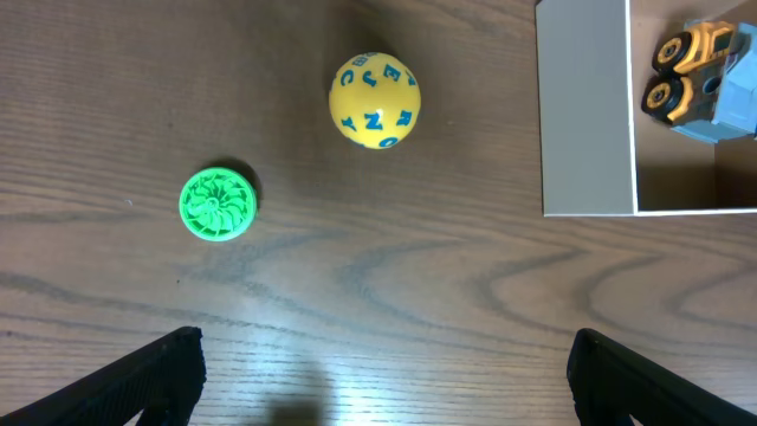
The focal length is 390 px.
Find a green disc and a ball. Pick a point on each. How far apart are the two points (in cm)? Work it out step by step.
Green disc: pixel (217, 200), depth ~ 26.6 cm
Ball: pixel (374, 95), depth ~ 24.7 cm
Difference in the image plane ~ 12.8 cm
Depth difference = 26.6 - 24.7 = 1.9 cm
Distance = sqrt(difference in the image plane**2 + depth difference**2) = sqrt(12.8**2 + 1.9**2) = 12.9 cm
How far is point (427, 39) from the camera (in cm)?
31.9
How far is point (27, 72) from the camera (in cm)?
27.0
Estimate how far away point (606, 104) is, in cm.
24.9
